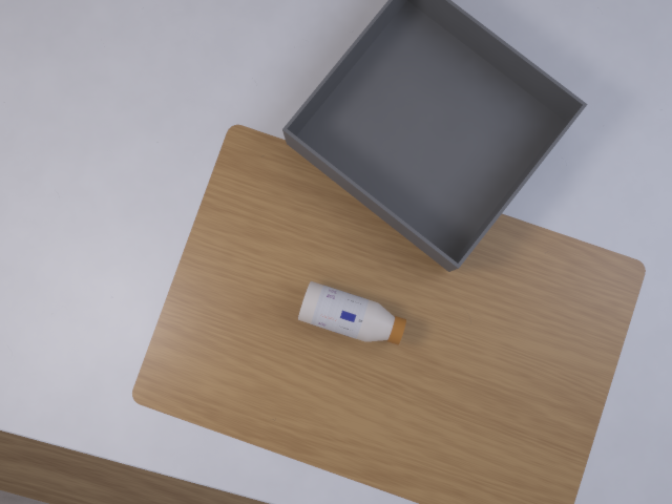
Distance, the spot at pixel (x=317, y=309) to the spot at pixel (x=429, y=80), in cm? 30.1 centimeters.
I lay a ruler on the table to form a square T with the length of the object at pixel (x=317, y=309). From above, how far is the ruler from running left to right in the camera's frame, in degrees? 70°.
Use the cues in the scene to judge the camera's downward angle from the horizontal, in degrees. 85°.
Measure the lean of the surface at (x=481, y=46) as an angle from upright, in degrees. 0°.
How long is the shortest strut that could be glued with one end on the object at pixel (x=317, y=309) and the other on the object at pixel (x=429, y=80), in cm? 7.4 centimeters.
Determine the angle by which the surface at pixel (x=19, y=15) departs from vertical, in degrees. 90°.
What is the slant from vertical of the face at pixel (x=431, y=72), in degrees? 90°.
